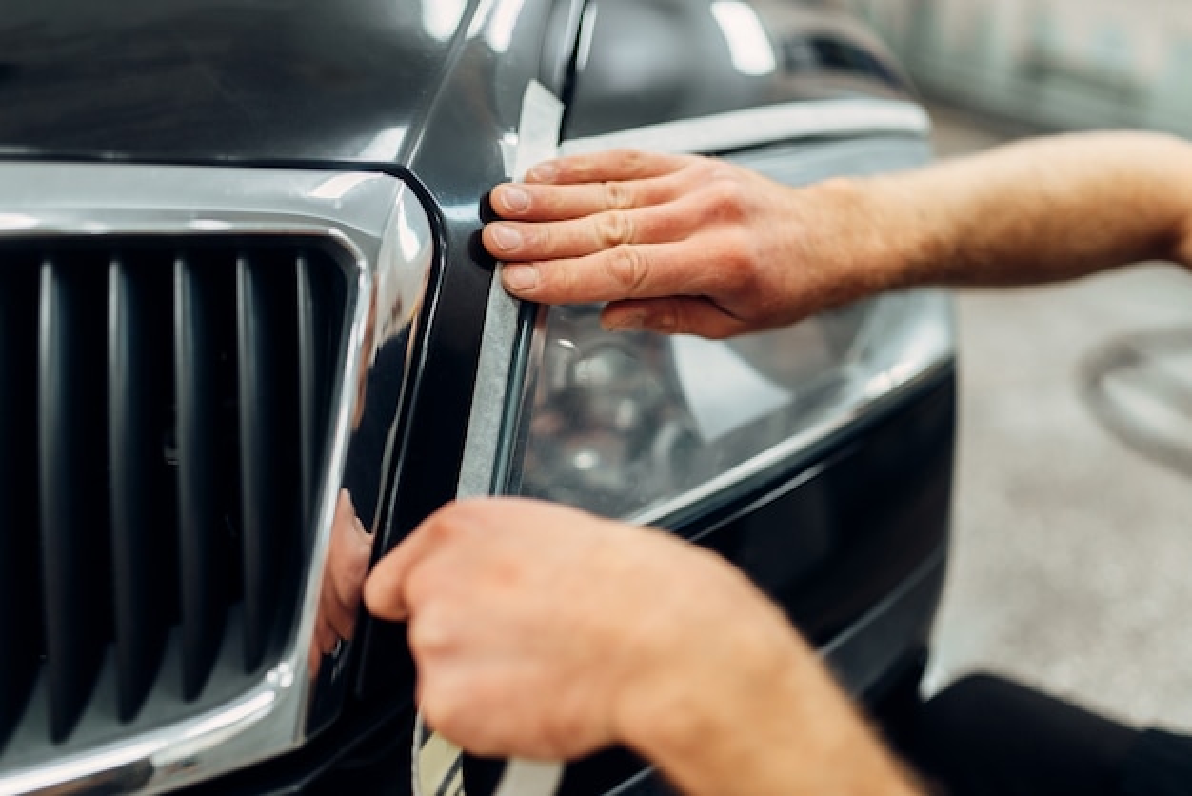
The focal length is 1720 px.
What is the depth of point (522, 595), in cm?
69.3
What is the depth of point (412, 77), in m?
0.836
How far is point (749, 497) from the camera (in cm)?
92.1
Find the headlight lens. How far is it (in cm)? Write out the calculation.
Pixel: (711, 398)
Endpoints: (524, 452), (951, 338)
Size in the image = √((951 - 524)² + (452 - 338)²) = 442 px
Real size ≈ 24.0 cm
Distance from the camera = focal length · real size / size in the image = 1720 · 24.0 / 442 = 93.4 cm
